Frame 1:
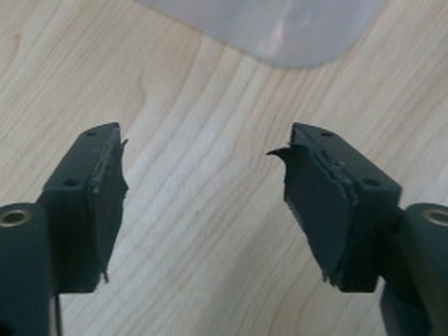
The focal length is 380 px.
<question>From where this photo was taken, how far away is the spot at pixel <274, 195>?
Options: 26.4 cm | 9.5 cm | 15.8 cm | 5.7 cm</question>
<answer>15.8 cm</answer>
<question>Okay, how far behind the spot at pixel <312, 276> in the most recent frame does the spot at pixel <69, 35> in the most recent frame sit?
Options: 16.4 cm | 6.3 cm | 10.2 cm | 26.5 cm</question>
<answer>6.3 cm</answer>
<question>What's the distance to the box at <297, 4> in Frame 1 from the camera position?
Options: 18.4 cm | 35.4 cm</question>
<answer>18.4 cm</answer>
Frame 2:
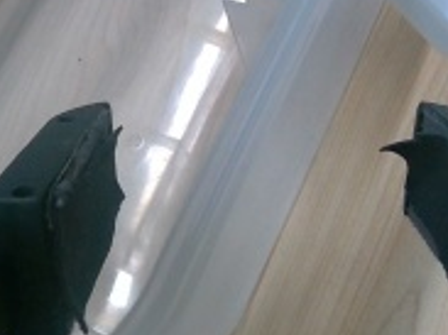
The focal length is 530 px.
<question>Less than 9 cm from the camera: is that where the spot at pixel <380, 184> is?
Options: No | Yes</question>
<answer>No</answer>
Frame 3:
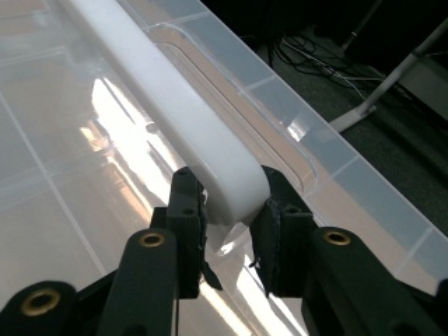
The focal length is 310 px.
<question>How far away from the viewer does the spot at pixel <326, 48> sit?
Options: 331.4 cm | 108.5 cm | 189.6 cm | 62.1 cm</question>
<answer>189.6 cm</answer>
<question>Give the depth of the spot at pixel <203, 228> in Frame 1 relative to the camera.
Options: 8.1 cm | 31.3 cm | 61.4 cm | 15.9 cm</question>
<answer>15.9 cm</answer>
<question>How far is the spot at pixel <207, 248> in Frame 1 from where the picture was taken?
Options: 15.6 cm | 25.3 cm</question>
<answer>15.6 cm</answer>
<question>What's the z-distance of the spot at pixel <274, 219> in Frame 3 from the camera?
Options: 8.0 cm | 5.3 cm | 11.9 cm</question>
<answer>8.0 cm</answer>
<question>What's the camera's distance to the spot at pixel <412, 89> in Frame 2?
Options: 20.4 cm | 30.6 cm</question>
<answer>20.4 cm</answer>
